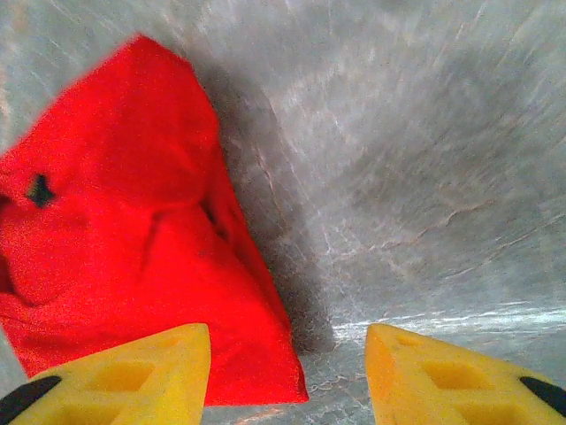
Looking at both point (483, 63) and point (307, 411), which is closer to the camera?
point (483, 63)

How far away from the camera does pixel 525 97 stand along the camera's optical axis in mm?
103

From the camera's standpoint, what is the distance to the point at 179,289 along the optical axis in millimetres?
134

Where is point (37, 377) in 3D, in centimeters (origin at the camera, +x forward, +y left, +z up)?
(6.4, 4.7, -3.2)

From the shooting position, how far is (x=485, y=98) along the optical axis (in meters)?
0.108

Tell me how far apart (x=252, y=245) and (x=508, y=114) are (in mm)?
106

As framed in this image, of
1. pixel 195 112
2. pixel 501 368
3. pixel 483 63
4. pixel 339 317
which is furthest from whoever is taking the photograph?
pixel 339 317

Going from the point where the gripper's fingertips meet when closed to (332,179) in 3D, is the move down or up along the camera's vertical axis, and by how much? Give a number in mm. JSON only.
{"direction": "up", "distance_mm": 47}

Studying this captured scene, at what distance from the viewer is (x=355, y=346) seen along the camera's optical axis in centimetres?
15.8

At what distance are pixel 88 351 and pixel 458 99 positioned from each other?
19.3 cm

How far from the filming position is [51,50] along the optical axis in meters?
0.189

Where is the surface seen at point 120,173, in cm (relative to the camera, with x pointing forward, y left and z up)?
(11.8, 5.7, 1.3)

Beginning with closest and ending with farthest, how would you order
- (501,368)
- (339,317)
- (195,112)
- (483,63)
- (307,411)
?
(501,368)
(483,63)
(195,112)
(339,317)
(307,411)

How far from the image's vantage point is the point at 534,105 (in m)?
0.103

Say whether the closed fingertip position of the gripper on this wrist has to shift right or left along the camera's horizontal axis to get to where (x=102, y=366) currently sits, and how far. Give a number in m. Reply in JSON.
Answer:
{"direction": "left", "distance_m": 0.038}

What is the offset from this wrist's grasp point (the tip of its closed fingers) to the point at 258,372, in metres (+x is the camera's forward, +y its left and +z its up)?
(0.058, 0.013, -0.036)

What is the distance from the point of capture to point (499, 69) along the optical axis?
0.104 m

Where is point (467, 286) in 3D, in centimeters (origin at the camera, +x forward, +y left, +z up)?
(12.7, -6.7, -2.8)

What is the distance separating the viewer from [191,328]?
8.5 centimetres

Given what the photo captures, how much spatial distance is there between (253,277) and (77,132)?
0.329 feet

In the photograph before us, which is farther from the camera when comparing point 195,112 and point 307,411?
point 307,411

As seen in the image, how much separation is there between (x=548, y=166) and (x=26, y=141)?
8.80 inches

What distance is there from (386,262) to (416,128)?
0.053 meters

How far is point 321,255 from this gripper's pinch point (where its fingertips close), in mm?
62

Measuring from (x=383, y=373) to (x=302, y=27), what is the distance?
11.6 centimetres

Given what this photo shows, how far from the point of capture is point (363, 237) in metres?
0.140

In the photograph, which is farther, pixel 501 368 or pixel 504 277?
pixel 504 277
